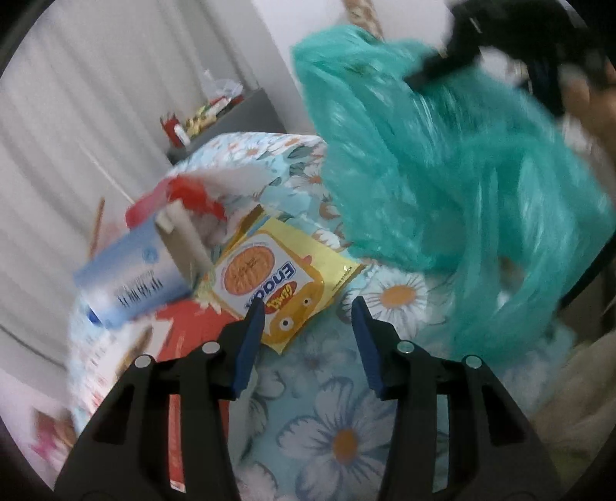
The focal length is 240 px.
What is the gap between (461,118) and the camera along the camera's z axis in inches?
4.04

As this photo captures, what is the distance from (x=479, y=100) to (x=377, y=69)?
0.07 m

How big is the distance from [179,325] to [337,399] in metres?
0.11

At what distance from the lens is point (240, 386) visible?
6.5 centimetres

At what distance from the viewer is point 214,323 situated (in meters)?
0.13

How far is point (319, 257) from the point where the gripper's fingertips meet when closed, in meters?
0.04

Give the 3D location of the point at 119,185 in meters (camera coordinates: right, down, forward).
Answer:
(-0.899, -0.287, 0.826)

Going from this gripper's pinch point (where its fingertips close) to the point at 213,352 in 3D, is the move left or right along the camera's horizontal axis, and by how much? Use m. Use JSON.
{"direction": "left", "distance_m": 0.033}

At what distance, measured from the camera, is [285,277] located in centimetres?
16.6

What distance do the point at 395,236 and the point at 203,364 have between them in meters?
0.13

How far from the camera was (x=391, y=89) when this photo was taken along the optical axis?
0.379 ft

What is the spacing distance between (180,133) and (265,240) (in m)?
1.06

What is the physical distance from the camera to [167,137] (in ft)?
3.26

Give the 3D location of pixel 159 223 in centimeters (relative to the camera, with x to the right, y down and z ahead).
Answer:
(-12.7, -1.9, 17.2)

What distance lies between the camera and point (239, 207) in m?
0.25

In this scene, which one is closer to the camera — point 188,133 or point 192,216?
point 192,216

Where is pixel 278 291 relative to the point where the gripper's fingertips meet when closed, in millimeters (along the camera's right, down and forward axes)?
(-21, -3, 31)

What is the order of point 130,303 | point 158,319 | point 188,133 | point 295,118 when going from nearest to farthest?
1. point 158,319
2. point 130,303
3. point 188,133
4. point 295,118

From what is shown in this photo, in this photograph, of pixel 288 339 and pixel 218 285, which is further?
pixel 218 285

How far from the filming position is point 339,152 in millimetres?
140

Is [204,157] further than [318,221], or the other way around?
[204,157]

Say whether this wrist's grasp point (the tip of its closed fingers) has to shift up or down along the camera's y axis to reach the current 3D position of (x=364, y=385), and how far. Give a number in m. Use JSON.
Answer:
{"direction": "down", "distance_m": 0.039}

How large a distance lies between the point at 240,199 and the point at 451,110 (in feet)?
0.75

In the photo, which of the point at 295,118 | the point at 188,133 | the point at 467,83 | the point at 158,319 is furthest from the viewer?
the point at 295,118

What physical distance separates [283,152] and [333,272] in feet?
0.70

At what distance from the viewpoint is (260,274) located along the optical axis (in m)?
0.17

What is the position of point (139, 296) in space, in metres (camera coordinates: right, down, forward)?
(-0.162, 0.049, 0.180)
